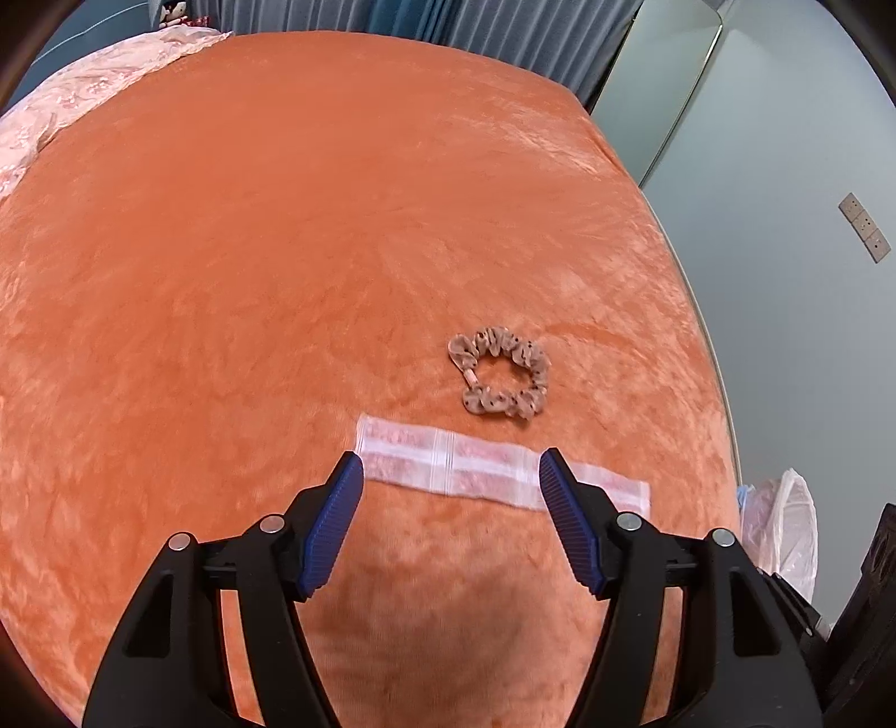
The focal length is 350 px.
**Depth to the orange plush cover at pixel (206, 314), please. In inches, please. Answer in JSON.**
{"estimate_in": 8.1}

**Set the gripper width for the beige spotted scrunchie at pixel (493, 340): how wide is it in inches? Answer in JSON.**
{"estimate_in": 2.6}

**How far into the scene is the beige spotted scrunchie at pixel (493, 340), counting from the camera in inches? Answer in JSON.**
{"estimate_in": 9.6}

